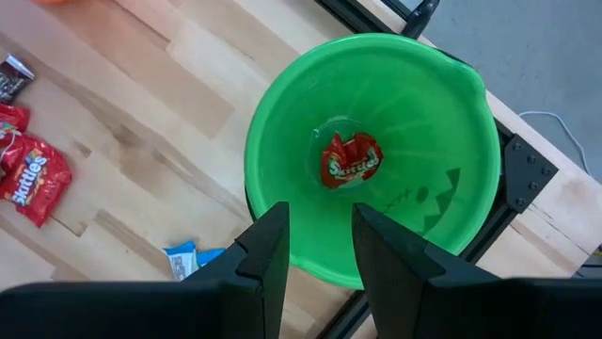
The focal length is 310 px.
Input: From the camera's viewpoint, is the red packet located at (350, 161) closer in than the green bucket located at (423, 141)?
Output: nope
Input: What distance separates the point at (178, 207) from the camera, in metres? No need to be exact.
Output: around 0.34 metres
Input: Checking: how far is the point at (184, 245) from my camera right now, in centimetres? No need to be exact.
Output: around 33 centimetres
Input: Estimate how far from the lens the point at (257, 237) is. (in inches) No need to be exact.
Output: around 3 inches
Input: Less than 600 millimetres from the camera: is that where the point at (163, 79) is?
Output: yep
